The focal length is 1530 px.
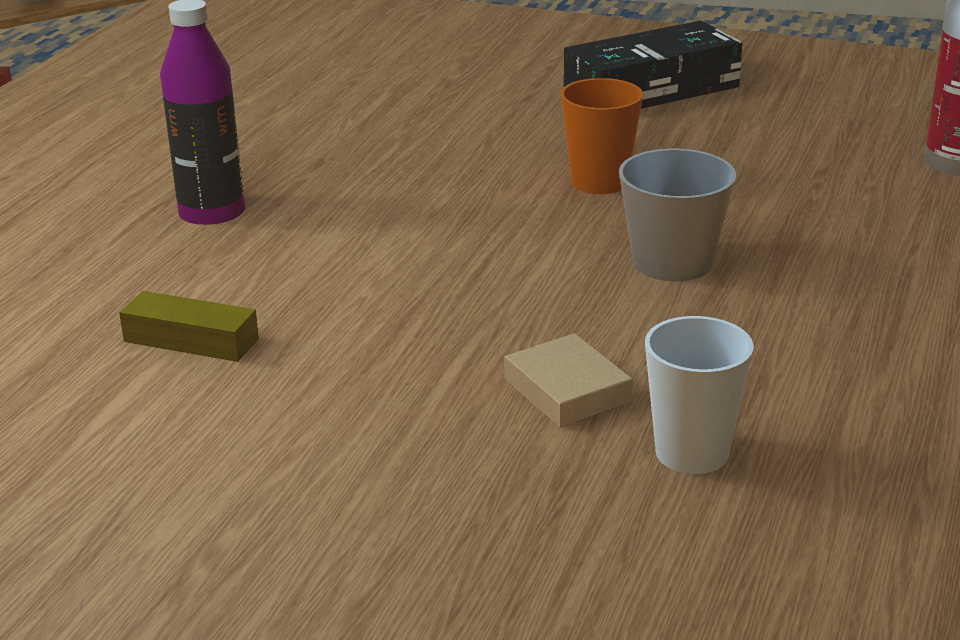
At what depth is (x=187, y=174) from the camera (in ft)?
4.238

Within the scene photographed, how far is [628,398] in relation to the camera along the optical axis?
1.059 meters

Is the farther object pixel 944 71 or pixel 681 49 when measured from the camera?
pixel 681 49

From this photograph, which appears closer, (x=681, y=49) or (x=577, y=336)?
(x=577, y=336)

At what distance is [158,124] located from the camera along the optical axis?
1505mm

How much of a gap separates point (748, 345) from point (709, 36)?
662 mm

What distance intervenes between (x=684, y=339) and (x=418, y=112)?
596 millimetres

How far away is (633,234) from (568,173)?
0.197m

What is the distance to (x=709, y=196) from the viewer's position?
3.818 feet

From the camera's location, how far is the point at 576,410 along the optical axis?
3.407ft

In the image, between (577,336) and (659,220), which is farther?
(659,220)

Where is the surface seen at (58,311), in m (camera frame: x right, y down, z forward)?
(-0.328, -0.007, 1.189)

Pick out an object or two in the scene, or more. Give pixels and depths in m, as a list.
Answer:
- box [568,379]: 1.053 m
- bottle [200,120]: 1.265 m

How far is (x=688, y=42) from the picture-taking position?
1.535 m

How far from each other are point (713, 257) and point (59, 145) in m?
0.649

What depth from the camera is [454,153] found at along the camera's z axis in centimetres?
143.2

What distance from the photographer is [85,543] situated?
940 millimetres

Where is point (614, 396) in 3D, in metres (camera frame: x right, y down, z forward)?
(0.093, 0.053, 1.051)
